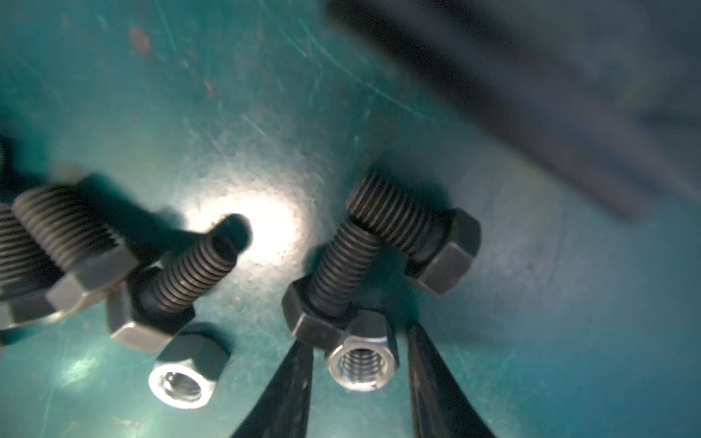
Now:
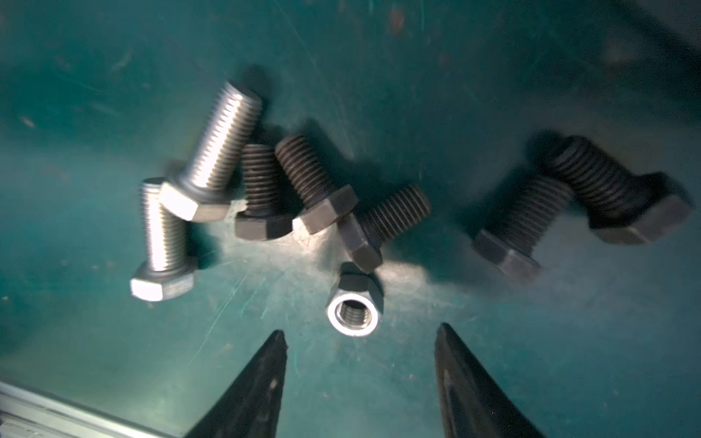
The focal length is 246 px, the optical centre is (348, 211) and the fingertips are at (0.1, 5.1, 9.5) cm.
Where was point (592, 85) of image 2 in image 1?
[386, 109]
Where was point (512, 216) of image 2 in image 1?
[319, 269]
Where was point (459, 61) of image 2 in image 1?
[229, 86]
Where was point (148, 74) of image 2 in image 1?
out of view
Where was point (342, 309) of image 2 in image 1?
[170, 380]
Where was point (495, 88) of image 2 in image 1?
[280, 118]
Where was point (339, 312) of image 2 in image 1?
[167, 383]
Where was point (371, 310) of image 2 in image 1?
[197, 380]
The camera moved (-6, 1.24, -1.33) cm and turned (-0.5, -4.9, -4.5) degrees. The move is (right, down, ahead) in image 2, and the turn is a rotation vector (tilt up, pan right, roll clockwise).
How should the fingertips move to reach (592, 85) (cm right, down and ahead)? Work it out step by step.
In image 1: (386, 109)
Lens distortion: small
With the camera's turn undone = (386, 109) rotated by (0.5, 4.9, 4.5) degrees = (416, 109)
Parallax in x = 416 − 592 = -176 px
Pixels from centre = 416 − 348 = 68 px
Depth = (focal length × move right − pixels from centre × move ahead) / parallax = (246 × (-6) − 68 × (-1.33)) / (-176) = (-1476 − (-90.44)) / (-176) = -1385.56 / (-176) = 7.9 cm
Right of the camera ≈ 7.9 cm
Down from the camera ≈ -3.8 cm
Offset = (right, down, depth) − fingertips = (7.9, -3.8, 7.9) − (0.1, 5.1, 9.5) = (7.8, -8.9, -1.6) cm
Would closing now pinch that exact spot? no
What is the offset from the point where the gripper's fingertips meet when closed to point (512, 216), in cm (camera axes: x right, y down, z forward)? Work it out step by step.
In image 1: (319, 269)
Lens distortion: small
With the camera's turn undone = (319, 269) rotated by (0.5, 4.9, 4.5) degrees = (336, 265)
Parallax in x = 336 − 512 = -176 px
Pixels from centre = 336 − 348 = -12 px
Depth = (focal length × move right − pixels from centre × move ahead) / parallax = (246 × (-6) − (-12) × (-1.33)) / (-176) = (-1476 − 15.96) / (-176) = -1491.96 / (-176) = 8.5 cm
Right of the camera = (x − centre x) × depth / focal length = (512 − 348) × 8.5 / 246 = 5.7 cm
Down from the camera = (y − centre y) × depth / focal length = (216 − 211) × 8.5 / 246 = 0.2 cm
Offset = (right, down, depth) − fingertips = (5.7, 0.2, 8.5) − (0.1, 5.1, 9.5) = (5.6, -4.9, -1.0) cm
Would closing now pinch that exact spot? no
